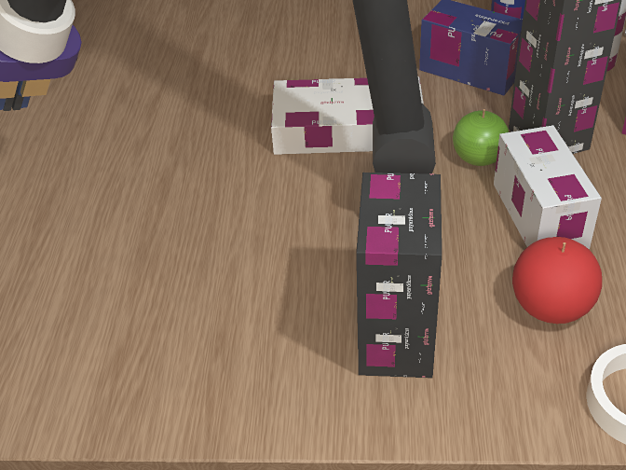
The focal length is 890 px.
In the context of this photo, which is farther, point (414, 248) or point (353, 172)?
point (353, 172)

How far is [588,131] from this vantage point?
1.000m

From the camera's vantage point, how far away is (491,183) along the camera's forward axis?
986mm

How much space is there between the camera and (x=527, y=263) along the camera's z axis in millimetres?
807

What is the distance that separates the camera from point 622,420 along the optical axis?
728 mm

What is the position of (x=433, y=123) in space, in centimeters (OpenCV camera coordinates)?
(14.5, -13.4, 107.0)

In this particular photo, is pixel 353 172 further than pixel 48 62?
Yes

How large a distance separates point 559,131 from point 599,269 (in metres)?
0.231

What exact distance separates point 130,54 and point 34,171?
0.823 feet

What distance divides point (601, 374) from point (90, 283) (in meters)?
0.498

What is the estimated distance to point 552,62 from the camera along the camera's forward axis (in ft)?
3.004

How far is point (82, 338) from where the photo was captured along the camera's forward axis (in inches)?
33.58

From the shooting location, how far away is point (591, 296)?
31.30 inches

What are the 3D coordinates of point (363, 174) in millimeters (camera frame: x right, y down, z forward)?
(44, -51, 762)

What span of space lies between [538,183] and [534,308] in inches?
5.44

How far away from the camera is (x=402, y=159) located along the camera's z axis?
86.6 centimetres

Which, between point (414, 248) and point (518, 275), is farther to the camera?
point (518, 275)

